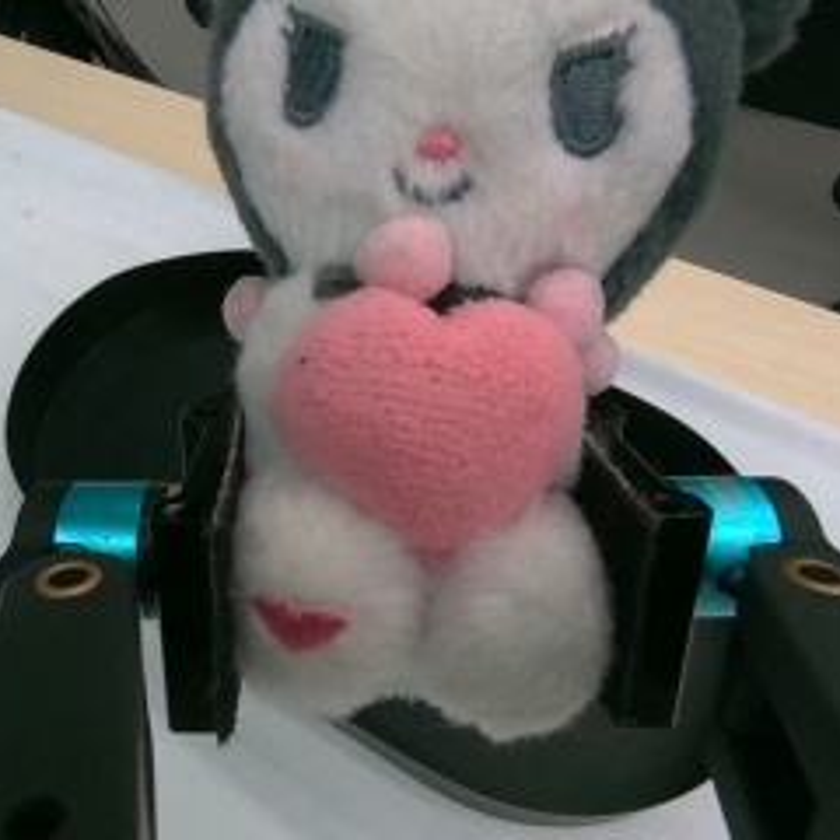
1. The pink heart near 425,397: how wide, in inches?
0.9 in
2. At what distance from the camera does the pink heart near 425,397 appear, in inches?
2.2 in
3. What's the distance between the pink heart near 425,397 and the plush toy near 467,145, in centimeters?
2.3 cm
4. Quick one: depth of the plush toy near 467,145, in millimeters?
64 mm
